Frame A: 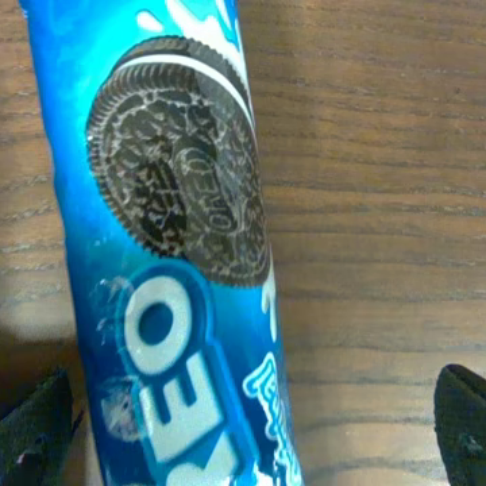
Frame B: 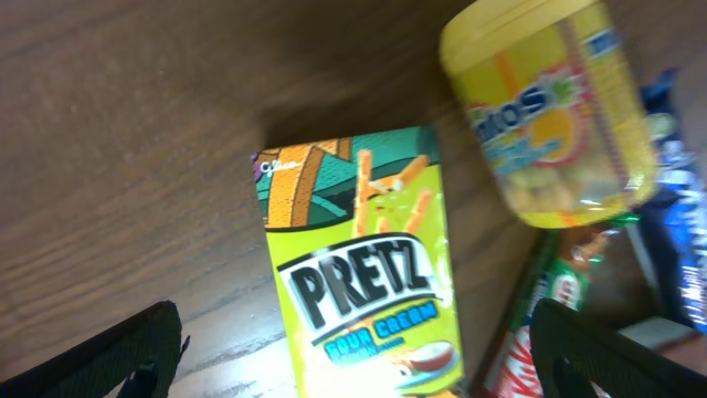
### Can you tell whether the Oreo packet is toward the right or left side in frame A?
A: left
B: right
A: left

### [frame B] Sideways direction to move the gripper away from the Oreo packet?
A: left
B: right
A: left

